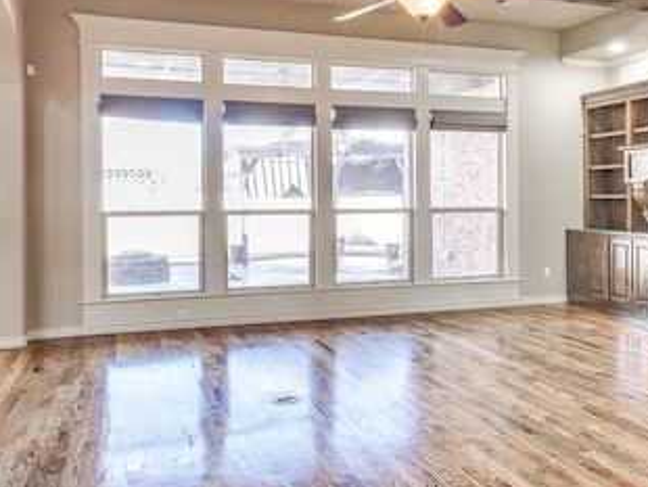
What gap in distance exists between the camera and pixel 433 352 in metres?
5.42

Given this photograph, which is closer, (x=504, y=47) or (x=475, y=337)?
(x=475, y=337)

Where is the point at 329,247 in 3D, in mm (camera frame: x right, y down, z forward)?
(73, 30, 6925)

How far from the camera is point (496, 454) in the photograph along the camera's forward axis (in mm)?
3279

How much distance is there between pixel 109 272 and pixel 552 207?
510 centimetres

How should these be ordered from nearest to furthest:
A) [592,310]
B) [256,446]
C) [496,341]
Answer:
1. [256,446]
2. [496,341]
3. [592,310]

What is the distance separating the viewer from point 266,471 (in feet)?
10.4

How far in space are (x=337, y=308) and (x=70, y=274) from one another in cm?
268

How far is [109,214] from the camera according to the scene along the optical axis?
20.7ft

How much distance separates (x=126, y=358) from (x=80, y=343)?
2.61 feet

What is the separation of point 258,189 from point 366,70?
1.79 metres

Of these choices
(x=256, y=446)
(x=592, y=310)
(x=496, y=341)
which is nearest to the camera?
(x=256, y=446)

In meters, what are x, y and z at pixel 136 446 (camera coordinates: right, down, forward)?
(-0.98, 1.06, 3.54)

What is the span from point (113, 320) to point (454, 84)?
4459 mm

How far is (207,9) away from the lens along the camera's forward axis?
21.1 ft

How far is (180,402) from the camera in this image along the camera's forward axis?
167 inches

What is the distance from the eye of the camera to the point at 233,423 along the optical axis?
385cm

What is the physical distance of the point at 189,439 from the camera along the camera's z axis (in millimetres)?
3606

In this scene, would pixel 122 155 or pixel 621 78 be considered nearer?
pixel 122 155

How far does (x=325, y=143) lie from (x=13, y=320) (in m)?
3.38

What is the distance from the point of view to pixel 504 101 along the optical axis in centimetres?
738

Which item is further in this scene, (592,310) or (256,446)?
(592,310)

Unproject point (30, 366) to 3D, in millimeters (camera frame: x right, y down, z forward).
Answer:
(-2261, 939, 5204)
